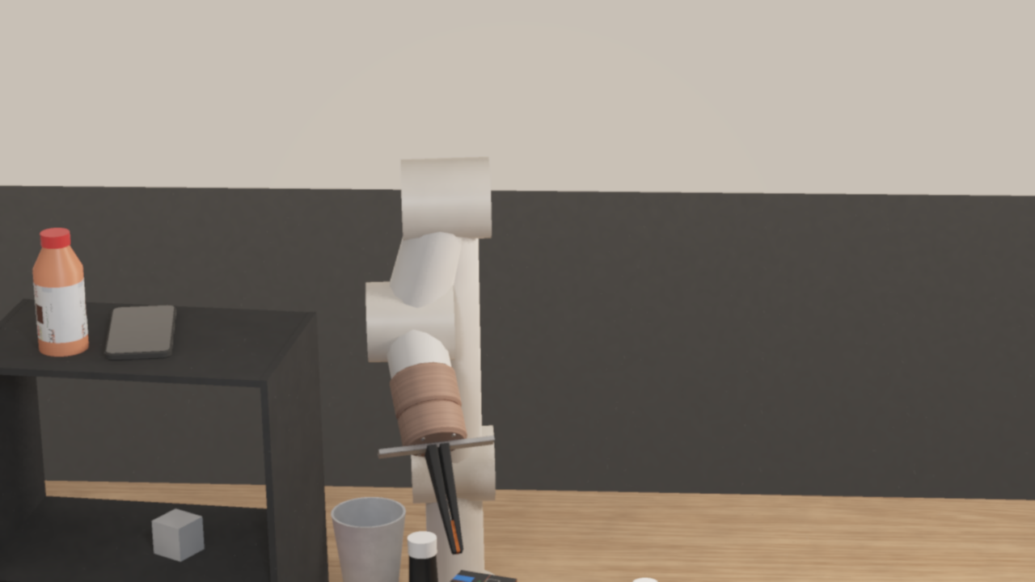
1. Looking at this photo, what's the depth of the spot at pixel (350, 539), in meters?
3.35 m
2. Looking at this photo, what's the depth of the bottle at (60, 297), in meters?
2.85 m
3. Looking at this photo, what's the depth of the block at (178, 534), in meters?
2.94 m
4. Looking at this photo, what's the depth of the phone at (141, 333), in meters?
2.91 m
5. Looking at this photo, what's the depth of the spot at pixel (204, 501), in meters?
3.70 m
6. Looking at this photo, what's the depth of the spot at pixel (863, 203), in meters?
7.43 m
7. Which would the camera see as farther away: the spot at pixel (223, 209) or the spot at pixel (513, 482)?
The spot at pixel (223, 209)
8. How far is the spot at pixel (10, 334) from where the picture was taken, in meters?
2.94 m
